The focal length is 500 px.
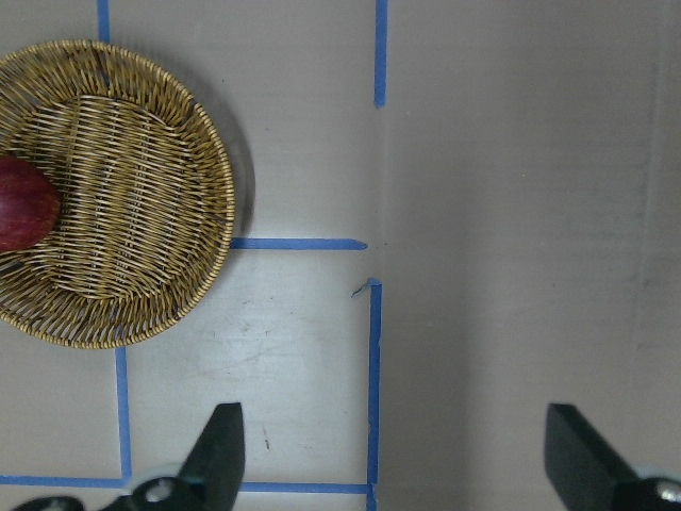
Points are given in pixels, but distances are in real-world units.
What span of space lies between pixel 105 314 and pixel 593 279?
43.1 cm

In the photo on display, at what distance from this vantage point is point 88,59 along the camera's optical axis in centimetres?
38.8

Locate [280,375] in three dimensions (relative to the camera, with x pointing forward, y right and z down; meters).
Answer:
(0.459, -0.064, 0.112)

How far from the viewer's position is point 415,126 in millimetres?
423

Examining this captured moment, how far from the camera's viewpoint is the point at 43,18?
41.3 centimetres

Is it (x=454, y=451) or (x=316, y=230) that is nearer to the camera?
(x=316, y=230)

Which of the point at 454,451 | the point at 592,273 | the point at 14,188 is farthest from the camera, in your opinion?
the point at 454,451

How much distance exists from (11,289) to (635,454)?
582 mm

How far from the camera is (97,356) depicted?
0.46 metres

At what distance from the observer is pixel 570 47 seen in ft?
1.35

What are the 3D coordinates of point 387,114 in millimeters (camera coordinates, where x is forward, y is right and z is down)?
(422, 33, -118)

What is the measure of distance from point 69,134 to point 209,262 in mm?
162

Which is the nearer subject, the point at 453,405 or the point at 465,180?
the point at 465,180

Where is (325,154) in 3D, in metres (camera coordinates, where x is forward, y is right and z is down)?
(0.428, -0.021, -0.085)

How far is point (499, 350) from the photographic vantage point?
1.486 ft

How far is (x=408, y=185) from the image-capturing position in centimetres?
43.1

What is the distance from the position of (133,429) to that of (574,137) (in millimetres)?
478

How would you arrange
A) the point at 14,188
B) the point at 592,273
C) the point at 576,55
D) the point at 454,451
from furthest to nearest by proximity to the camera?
the point at 454,451 → the point at 592,273 → the point at 576,55 → the point at 14,188

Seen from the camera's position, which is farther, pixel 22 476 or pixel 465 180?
pixel 22 476

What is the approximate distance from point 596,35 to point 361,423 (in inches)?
15.48

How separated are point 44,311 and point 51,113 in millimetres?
168

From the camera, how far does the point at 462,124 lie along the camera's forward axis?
422 millimetres

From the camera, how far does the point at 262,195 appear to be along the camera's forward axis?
1.424 ft
